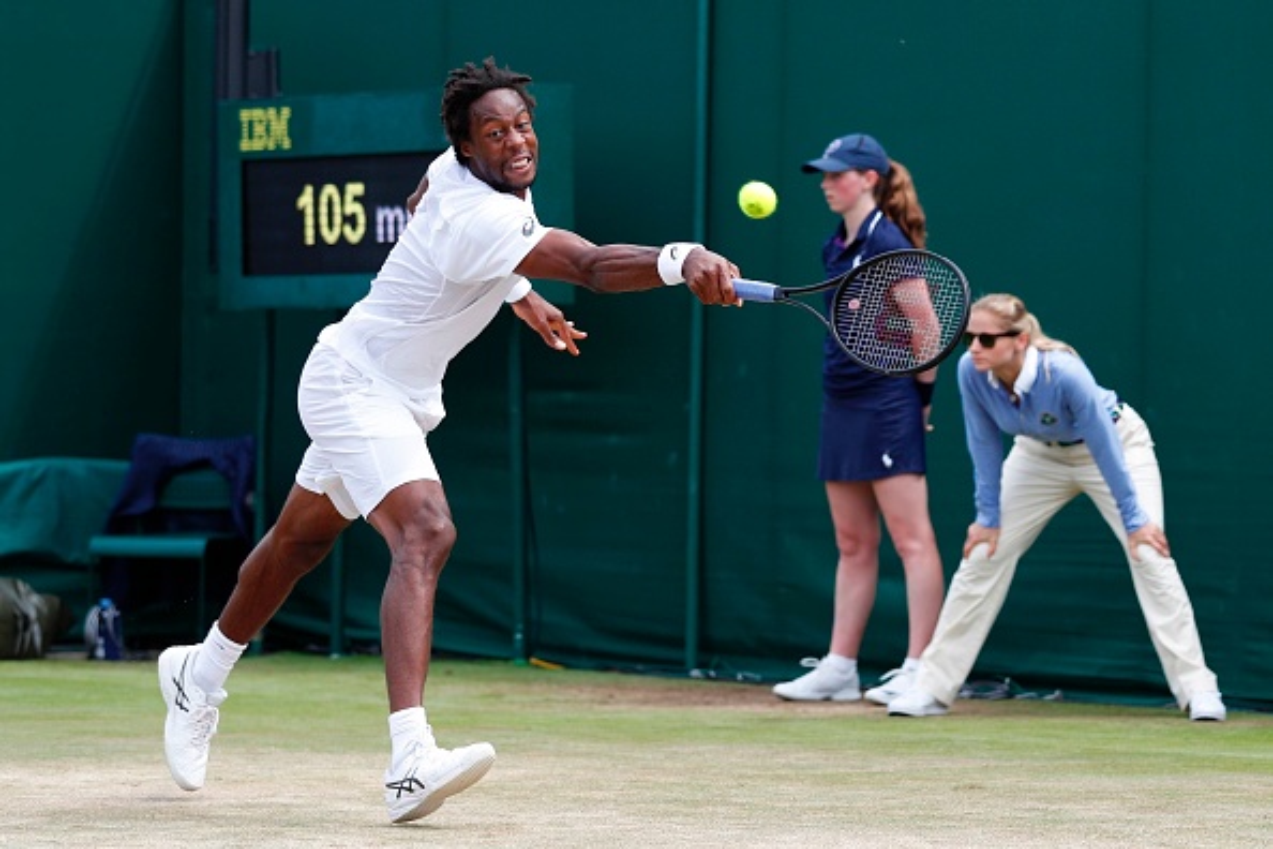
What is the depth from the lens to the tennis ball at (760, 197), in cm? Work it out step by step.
Edge pixels: (737, 200), (778, 200)
Real span parallel to the image plane ≈ 13.6 cm
Span in pixels = 778 - 737 = 41 px
Focal length ≈ 4810 px
Depth = focal length × real span / span in pixels = 4810 × 13.6 / 41 = 1595.5 cm
